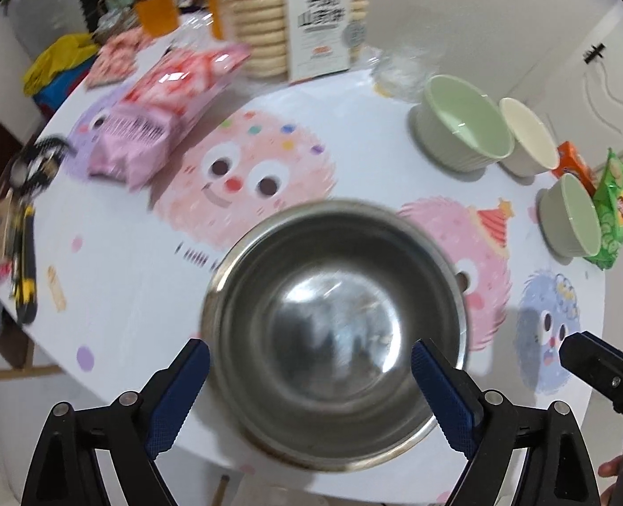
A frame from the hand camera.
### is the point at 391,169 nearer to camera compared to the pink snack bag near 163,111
Nope.

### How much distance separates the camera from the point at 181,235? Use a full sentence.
From where the picture was taken, the point at 181,235 is about 22.4 cm away.

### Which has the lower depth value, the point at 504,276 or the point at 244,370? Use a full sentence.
In the comparison between the point at 504,276 and the point at 244,370, the closer to the camera is the point at 244,370.

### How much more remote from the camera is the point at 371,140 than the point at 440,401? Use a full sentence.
The point at 371,140 is more remote from the camera than the point at 440,401 by 19.9 cm.

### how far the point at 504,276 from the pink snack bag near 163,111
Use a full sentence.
The real-world distance between the point at 504,276 and the pink snack bag near 163,111 is approximately 38.2 cm.

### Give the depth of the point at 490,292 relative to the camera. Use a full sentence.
The range from the camera to the point at 490,292 is 24.7 cm.

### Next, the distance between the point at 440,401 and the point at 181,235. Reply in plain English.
Straight-line distance, the point at 440,401 to the point at 181,235: 22.8 cm.

